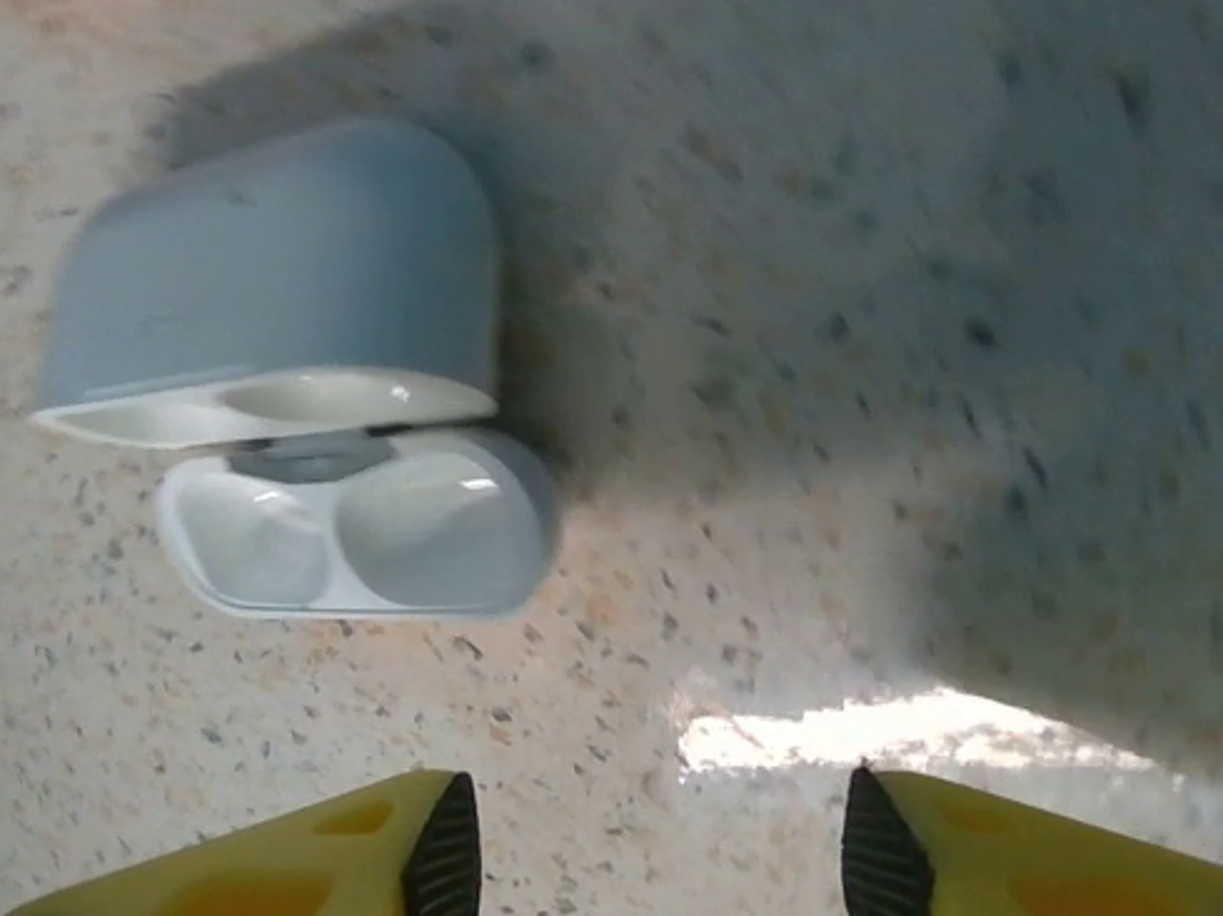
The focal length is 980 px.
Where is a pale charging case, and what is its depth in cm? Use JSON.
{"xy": [280, 308], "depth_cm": 9.2}
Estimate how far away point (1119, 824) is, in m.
0.101
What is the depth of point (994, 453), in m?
0.094
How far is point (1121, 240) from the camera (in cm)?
8.3
